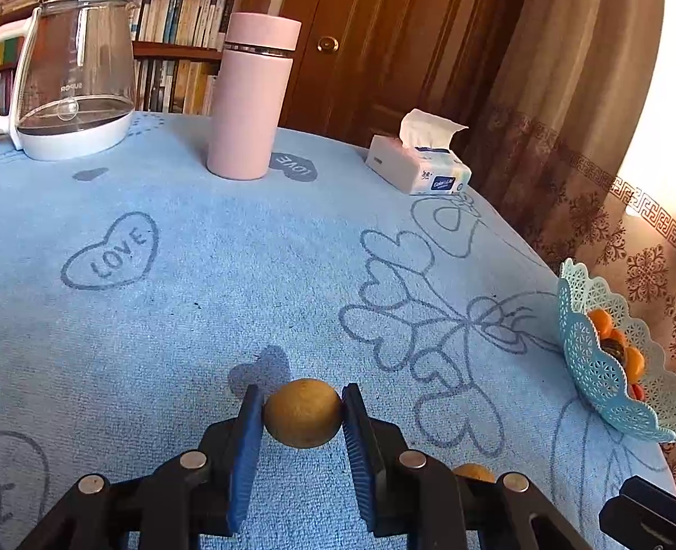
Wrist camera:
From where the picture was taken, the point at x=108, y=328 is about 14cm away.
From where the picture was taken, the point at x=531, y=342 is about 25cm away.
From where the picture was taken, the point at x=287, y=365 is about 16cm away.
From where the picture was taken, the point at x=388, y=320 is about 22cm away.
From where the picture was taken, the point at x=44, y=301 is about 13cm away.
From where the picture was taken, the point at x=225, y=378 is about 15cm away.
